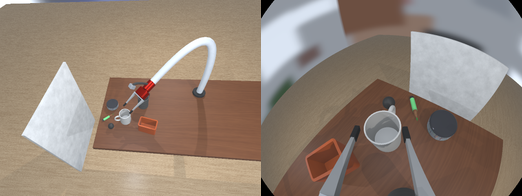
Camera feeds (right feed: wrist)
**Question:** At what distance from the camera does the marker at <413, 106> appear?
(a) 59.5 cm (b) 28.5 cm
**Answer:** b

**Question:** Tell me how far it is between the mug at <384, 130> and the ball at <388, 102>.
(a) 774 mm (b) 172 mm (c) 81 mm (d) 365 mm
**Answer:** c

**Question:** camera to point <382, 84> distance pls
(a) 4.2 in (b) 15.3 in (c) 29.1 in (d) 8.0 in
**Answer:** b

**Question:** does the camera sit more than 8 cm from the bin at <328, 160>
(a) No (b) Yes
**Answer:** b

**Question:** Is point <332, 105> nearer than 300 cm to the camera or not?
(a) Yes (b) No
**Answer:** a

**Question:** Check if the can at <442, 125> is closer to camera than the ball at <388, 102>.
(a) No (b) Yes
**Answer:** b

